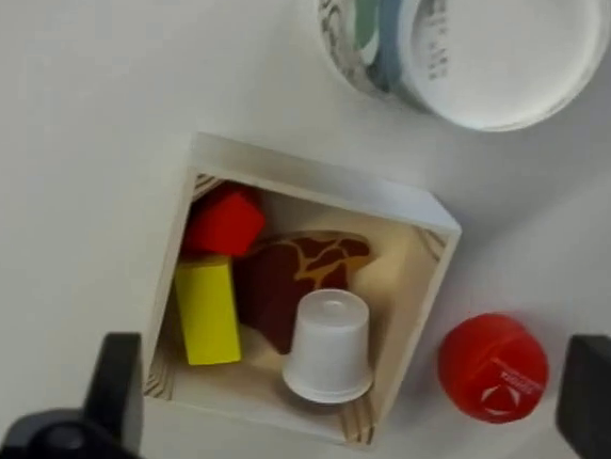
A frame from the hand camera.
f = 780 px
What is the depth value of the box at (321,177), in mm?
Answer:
roughly 390 millimeters
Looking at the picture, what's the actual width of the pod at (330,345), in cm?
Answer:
roughly 4 centimeters
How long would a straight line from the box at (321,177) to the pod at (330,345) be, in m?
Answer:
roughly 0.09 meters
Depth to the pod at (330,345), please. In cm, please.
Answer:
roughly 40 centimeters
